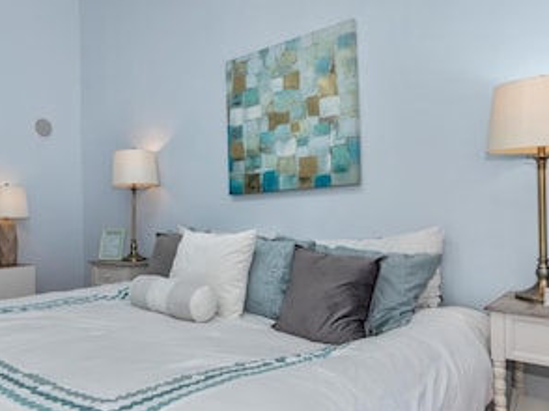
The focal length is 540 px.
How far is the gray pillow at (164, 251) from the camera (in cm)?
287.1
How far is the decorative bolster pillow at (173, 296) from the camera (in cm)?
230.9
